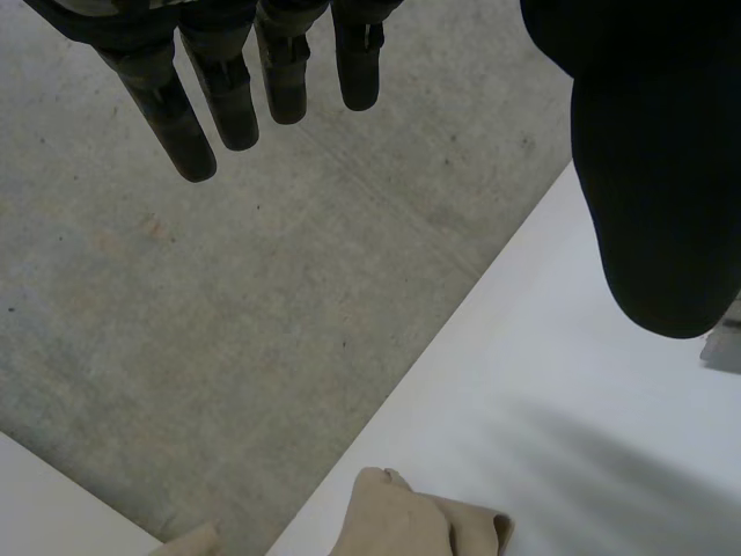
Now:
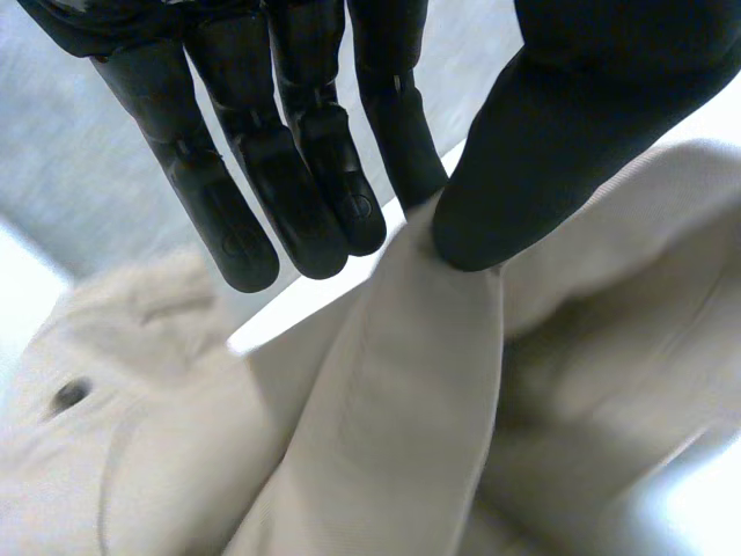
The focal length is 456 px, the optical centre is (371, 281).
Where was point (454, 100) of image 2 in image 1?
[410, 320]
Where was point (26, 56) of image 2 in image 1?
[106, 378]
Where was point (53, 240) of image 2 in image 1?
[131, 500]
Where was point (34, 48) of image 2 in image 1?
[110, 372]
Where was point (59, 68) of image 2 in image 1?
[126, 380]
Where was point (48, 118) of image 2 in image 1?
[121, 415]
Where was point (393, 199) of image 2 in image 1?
[379, 408]
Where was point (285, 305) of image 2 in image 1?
[306, 519]
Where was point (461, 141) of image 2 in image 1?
[424, 349]
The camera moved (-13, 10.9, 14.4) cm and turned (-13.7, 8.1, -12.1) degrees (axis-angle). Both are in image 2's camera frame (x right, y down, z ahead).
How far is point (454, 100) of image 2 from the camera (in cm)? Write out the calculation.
Match in image 1: (410, 320)
Lens distortion: small
Corrected for the turn = (410, 320) rotated by (13.7, -8.1, 12.1) degrees = (348, 212)
Shift in y = 212 - 100 = 112 px
Pixels from centre = 212 - 281 = -69 px
Depth = (focal length * move down - pixels from centre * move ahead) / shift = (456 * 10.9 - (-69) * 14.4) / 112 = (4970.4 - (-993.6)) / 112 = 5964 / 112 = 53.2 cm
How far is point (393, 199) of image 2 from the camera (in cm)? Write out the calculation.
Match in image 1: (379, 408)
Lens distortion: small
Corrected for the turn = (379, 408) rotated by (13.7, -8.1, 12.1) degrees = (300, 289)
Shift in x = 300 - 393 = -93 px
Pixels from centre = 300 - 371 = -71 px
Depth = (focal length * move right - pixels from centre * move ahead) / shift = (456 * (-13) - (-71) * 14.4) / (-93) = (-5928 - (-1022.4)) / (-93) = -4905.6 / (-93) = 52.7 cm
